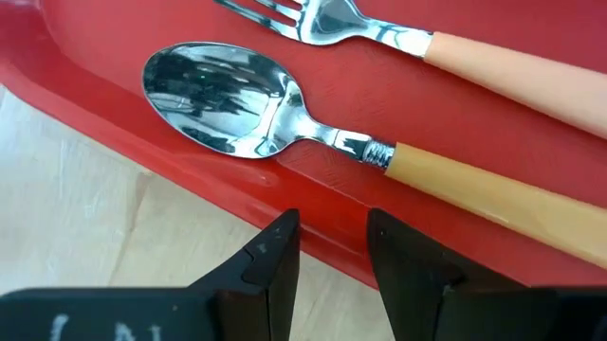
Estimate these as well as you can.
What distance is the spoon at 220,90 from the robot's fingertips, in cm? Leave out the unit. 7.1
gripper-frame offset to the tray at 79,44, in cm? 12.1 to the left; 6.4 up; 6.4 forward
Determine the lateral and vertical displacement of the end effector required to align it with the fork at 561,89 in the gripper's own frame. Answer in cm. 7.7 to the right; 4.7 up
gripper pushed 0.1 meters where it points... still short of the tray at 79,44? No.
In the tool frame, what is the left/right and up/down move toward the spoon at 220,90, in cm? 4.5 to the left; 4.4 up
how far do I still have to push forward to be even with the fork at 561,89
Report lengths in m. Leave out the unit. 0.010
